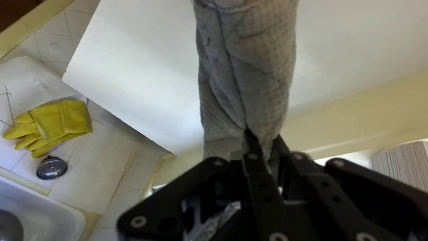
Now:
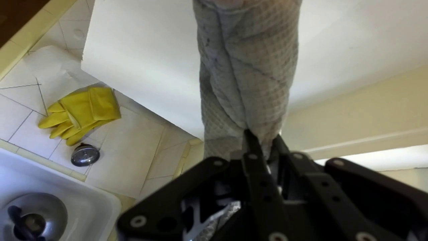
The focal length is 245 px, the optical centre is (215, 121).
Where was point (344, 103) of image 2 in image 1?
[298, 121]
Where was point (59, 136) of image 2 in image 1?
[25, 147]
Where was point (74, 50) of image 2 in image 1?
[48, 62]
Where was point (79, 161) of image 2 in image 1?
[44, 174]
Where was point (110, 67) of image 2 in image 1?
[92, 80]
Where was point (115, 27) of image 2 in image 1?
[104, 45]
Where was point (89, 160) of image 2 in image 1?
[55, 173]
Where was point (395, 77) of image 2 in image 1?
[335, 102]
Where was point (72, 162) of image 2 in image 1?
[37, 174]
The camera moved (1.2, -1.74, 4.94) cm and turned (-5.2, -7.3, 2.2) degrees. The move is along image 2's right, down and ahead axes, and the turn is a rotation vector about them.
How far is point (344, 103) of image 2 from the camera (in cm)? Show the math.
Same point in image 1: (298, 121)
Lens distortion: small
With the camera's turn undone = (298, 121) rotated by (5.2, 7.3, -2.2) degrees = (335, 94)
Parallax in x = 335 - 344 = -9 px, too small to triangulate
Depth ≈ 32.2 cm
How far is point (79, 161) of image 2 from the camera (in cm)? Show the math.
Same point in image 1: (44, 174)
Lens distortion: small
With the camera's turn undone = (44, 174) rotated by (5.2, 7.3, -2.2) degrees = (91, 153)
Parallax in x = 91 - 79 = 12 px
Pixels from centre = 91 - 215 = -124 px
Depth = (focal length × move right - pixels from centre × move ahead) / parallax = (245 × 1.2 - (-124) × 4.94) / 12 = (294 - (-612.56)) / 12 = 906.56 / 12 = 75.5 cm
